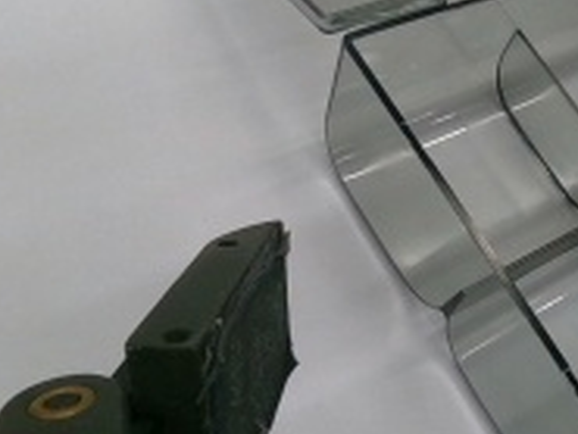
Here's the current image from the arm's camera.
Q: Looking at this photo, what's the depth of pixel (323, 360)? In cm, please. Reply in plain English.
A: The distance from the camera to pixel (323, 360) is 16.6 cm.
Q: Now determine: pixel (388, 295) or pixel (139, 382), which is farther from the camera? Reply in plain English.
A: Of pixel (388, 295) and pixel (139, 382), the one farther from the camera is pixel (388, 295).
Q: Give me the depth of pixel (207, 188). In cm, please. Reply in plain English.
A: Pixel (207, 188) is at a depth of 18.5 cm.
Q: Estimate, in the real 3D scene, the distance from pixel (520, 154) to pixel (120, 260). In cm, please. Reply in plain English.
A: The distance from pixel (520, 154) to pixel (120, 260) is 11.6 cm.
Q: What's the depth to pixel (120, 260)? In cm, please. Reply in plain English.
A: The range from the camera to pixel (120, 260) is 17.4 cm.
